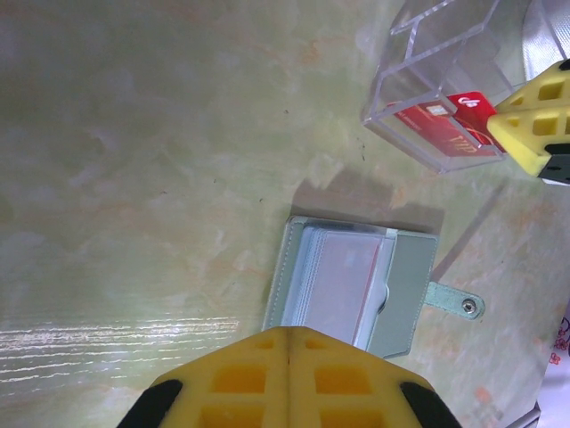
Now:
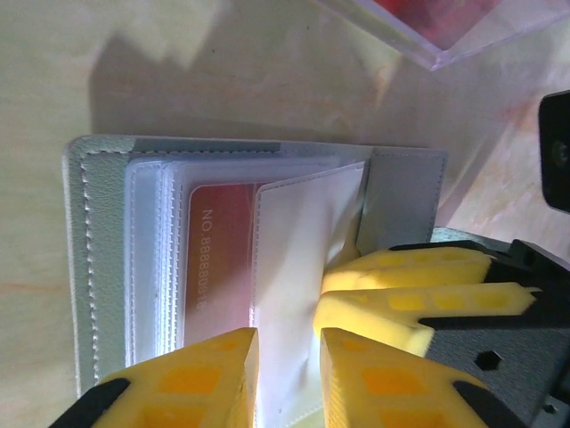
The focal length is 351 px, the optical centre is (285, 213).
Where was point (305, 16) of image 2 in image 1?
[370, 167]
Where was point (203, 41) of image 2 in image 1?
[331, 179]
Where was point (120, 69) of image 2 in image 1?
[303, 189]
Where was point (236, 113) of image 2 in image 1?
[337, 208]
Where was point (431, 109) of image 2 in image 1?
[428, 208]
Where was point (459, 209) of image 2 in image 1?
[445, 271]
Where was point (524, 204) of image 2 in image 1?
[496, 276]
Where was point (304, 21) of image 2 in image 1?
[369, 169]
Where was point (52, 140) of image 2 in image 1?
[278, 215]
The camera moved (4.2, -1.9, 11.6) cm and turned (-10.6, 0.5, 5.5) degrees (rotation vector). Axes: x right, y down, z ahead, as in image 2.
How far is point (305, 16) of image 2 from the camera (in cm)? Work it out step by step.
In image 1: (370, 167)
Lens distortion: small
Without the rotation = (370, 167) rotated by (10.6, -0.5, -5.5) degrees = (362, 90)
Disparity in y = 90 - 16 = 74 px
Pixels from centre = 90 - 213 = -123 px
Depth = (focal length · move down - pixels from centre · move ahead) / disparity = (351 · (-1.9) - (-123) · 11.6) / 74 = (-666.9 - (-1426.8)) / 74 = 759.9 / 74 = 10.3 cm
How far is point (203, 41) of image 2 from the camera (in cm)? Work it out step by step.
In image 1: (331, 179)
Lens distortion: small
Without the rotation = (331, 179) rotated by (10.6, -0.5, -5.5) degrees = (323, 107)
Disparity in x = 323 - 203 = 120 px
Pixels from centre = 323 - 285 = 38 px
Depth = (focal length · move right - pixels from centre · move ahead) / disparity = (351 · 4.2 - 38 · 11.6) / 120 = (1474.2 - 440.8) / 120 = 1033.4 / 120 = 8.6 cm
